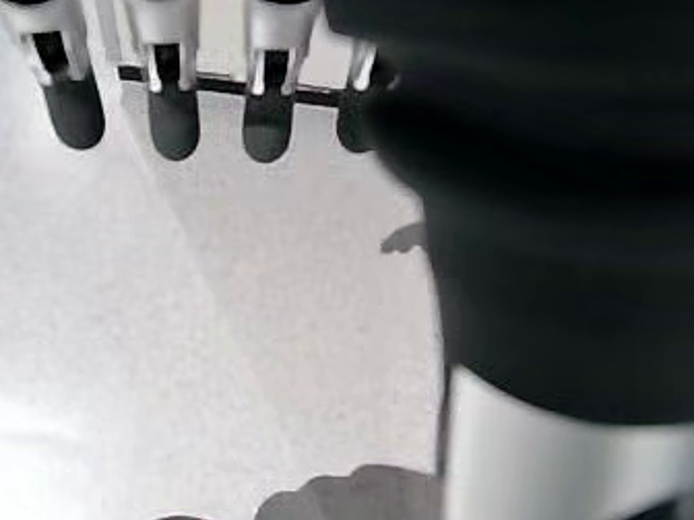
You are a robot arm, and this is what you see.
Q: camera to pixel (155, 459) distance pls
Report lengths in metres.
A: 0.509 metres
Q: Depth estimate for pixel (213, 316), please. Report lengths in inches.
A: 22.7 inches
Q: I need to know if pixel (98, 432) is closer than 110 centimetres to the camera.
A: yes
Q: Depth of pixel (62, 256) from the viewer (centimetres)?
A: 56.8 centimetres
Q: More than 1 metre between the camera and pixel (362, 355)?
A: no
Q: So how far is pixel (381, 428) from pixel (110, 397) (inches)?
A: 9.7 inches
